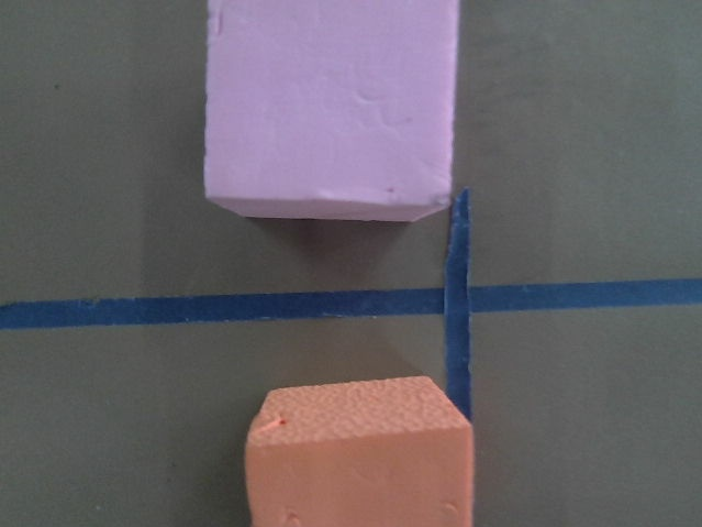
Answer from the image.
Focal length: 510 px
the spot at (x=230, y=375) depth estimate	191 millimetres.
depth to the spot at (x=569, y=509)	193 millimetres.
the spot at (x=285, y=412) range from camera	165 millimetres.
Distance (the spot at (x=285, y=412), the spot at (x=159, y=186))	95 millimetres.
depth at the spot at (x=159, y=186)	191 millimetres.
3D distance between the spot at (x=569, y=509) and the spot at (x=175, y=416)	154 millimetres.
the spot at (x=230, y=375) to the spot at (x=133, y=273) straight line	52 millimetres.
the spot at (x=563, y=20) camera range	194 millimetres.
